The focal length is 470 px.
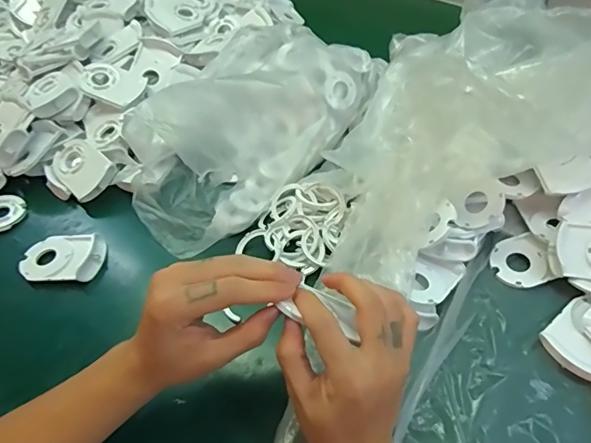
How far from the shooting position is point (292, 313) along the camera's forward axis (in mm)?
317

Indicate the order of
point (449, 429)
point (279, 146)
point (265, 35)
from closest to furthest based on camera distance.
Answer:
point (449, 429) → point (279, 146) → point (265, 35)

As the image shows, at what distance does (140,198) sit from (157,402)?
0.748 ft

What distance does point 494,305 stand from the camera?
1.424 feet

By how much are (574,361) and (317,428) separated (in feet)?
0.76

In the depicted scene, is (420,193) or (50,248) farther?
(50,248)

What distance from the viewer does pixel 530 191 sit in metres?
0.48

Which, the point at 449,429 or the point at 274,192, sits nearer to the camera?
the point at 449,429

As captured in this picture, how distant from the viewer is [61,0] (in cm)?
76.8

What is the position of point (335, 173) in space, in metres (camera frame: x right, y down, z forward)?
(0.044, -0.052, 0.504)

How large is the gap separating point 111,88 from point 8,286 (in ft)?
0.91

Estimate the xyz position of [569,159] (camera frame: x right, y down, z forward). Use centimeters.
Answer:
(28.2, -6.4, 46.3)

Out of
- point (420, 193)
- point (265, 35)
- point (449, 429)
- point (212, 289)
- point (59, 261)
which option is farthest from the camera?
point (265, 35)

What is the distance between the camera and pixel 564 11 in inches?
17.86

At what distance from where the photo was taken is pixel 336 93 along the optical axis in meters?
0.57

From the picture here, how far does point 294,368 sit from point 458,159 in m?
0.29

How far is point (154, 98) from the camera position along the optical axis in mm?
482

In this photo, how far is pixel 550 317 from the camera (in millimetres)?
417

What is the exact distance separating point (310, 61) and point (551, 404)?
17.65 inches

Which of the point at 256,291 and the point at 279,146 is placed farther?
the point at 279,146

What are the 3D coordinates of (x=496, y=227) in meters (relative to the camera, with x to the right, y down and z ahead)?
(0.206, 0.006, 0.467)

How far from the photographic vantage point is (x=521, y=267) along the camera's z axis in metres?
0.46

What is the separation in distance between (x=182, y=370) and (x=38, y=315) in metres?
0.24
